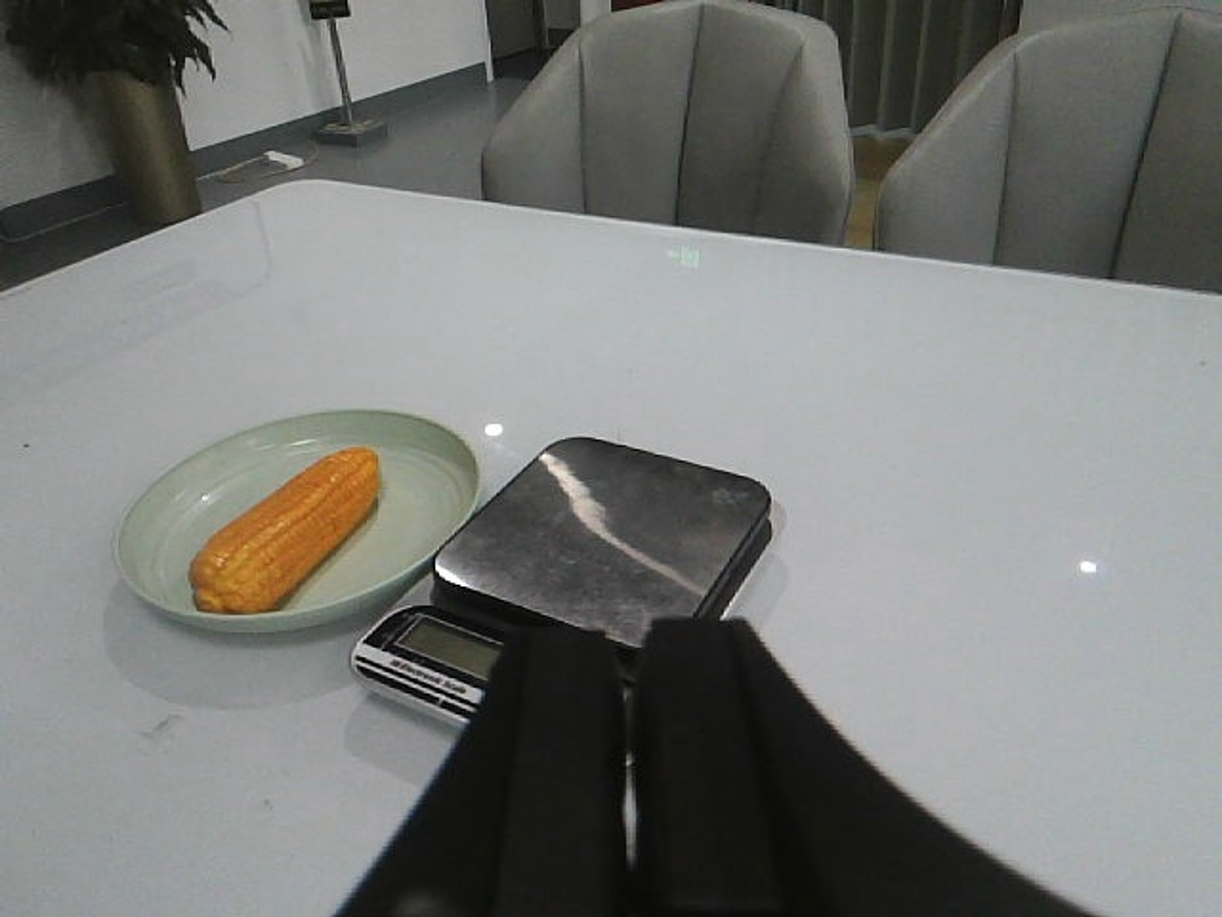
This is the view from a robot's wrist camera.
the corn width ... 4.4 centimeters
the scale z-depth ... 46.8 centimeters
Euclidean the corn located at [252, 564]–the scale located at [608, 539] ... 17.5 centimeters
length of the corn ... 12.3 centimeters
